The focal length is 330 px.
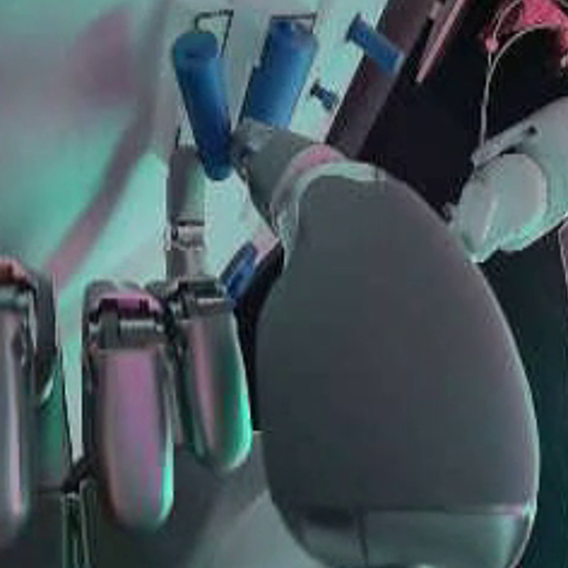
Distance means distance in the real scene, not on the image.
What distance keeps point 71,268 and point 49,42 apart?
0.08 metres

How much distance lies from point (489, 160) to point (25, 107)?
1.357 ft

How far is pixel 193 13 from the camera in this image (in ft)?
0.27

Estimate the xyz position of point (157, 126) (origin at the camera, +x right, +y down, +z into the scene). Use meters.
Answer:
(-0.049, -0.050, 0.114)

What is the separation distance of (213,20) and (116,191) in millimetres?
66

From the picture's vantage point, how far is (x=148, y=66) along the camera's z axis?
0.304ft

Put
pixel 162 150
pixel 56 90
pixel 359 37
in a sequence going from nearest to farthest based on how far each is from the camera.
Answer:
1. pixel 56 90
2. pixel 162 150
3. pixel 359 37

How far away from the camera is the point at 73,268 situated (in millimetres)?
119

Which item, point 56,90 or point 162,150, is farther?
point 162,150

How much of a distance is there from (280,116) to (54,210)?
0.318 ft

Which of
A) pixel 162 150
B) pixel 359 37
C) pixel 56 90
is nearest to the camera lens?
pixel 56 90

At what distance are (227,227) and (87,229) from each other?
0.483ft

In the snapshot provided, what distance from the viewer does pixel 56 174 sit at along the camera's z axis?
3.36 inches

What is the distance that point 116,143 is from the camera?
10.2 cm

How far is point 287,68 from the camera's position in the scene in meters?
0.12

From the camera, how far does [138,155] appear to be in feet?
0.38

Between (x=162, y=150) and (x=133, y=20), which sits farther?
(x=162, y=150)

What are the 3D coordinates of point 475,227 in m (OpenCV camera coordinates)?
(0.209, -0.045, 0.318)

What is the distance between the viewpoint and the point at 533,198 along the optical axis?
0.936 ft

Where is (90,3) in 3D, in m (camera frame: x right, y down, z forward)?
(-0.050, -0.059, 0.062)

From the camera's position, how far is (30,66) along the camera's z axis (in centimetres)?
5.8

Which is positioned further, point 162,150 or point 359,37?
point 359,37

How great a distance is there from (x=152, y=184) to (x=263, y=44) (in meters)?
0.07
